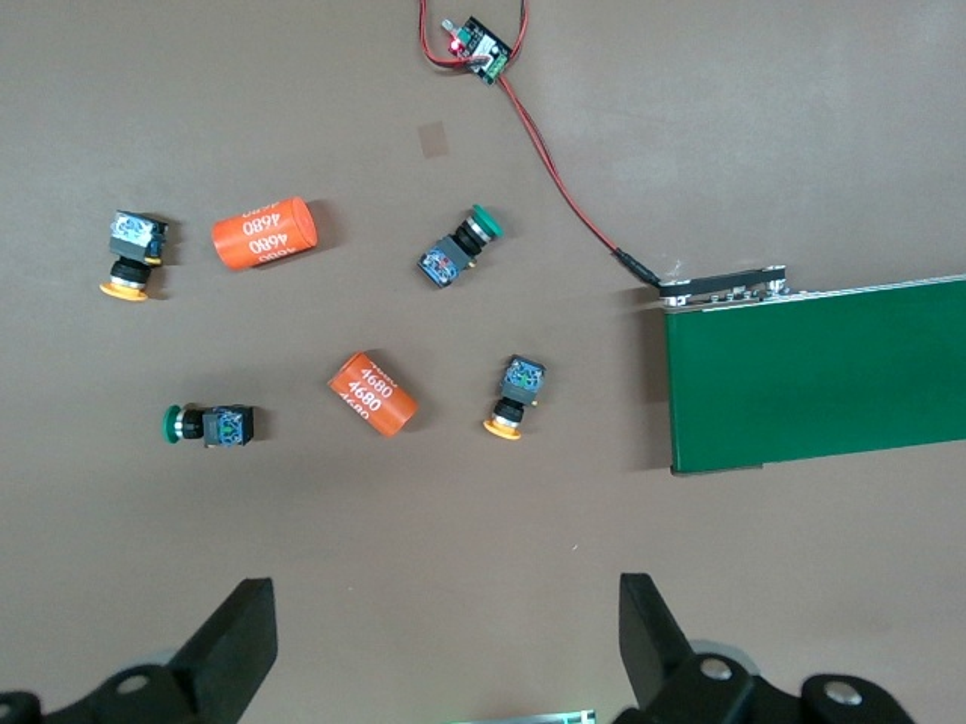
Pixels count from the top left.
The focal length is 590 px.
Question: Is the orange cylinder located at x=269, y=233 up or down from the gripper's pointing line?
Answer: up

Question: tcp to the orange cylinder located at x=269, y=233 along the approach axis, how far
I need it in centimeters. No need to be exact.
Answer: 37 centimeters

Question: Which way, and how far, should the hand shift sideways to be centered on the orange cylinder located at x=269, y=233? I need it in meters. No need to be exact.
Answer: 0.18 meters to the left

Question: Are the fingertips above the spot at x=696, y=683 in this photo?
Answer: yes

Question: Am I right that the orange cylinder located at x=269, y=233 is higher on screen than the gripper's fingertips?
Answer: yes

